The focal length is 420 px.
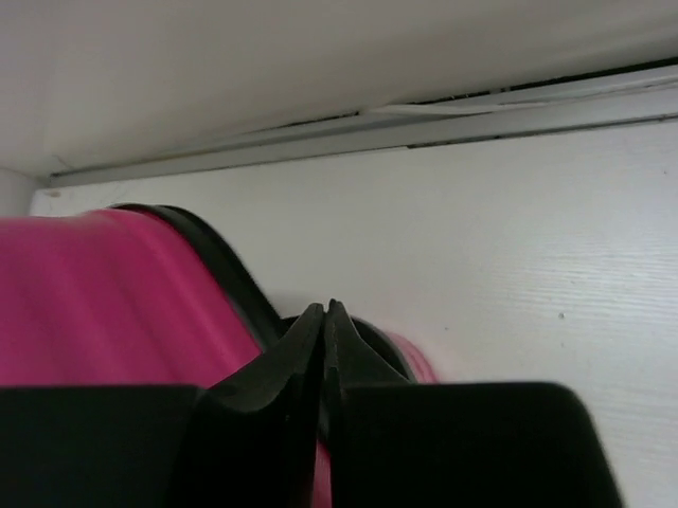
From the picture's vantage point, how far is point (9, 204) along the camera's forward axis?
2.114 ft

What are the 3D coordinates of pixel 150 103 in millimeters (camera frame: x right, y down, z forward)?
(-198, -161, 433)

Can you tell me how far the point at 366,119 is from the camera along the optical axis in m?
0.421

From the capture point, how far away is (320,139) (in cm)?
44.1

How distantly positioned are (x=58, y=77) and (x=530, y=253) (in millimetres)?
454

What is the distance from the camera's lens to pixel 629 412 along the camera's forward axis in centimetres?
27.9

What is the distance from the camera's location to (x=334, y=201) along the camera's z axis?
1.347ft

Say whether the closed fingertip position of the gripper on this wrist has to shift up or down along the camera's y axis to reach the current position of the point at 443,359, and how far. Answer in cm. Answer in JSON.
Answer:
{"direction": "down", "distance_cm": 6.3}

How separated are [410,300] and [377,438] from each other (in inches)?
13.08

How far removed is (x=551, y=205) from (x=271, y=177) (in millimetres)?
275

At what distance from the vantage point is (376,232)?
38.4 cm

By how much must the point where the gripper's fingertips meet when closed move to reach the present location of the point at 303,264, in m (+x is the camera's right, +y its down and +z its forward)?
(-0.032, -0.012, 0.262)

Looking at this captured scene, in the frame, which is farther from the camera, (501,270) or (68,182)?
(68,182)

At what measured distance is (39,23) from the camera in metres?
0.323

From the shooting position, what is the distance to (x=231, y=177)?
1.582ft

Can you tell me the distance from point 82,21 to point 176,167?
0.222 meters

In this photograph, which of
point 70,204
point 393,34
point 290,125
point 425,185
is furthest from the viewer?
point 70,204

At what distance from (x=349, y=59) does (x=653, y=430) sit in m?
0.352

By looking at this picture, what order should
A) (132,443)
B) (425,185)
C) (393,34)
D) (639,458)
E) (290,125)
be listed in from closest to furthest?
(132,443)
(639,458)
(393,34)
(425,185)
(290,125)

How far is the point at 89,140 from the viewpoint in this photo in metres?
0.526

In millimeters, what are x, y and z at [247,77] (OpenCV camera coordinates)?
(-86, -165, 383)

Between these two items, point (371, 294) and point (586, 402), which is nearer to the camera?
point (586, 402)

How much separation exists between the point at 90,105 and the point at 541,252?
46.7cm

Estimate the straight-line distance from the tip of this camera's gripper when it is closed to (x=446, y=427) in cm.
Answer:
11.8

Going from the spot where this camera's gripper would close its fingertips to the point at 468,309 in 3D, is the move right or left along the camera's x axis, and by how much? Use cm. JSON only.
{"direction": "right", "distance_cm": 10.8}

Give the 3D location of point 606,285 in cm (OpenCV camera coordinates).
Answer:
(19.1, 2.0, 29.8)

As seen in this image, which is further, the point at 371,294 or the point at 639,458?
the point at 371,294
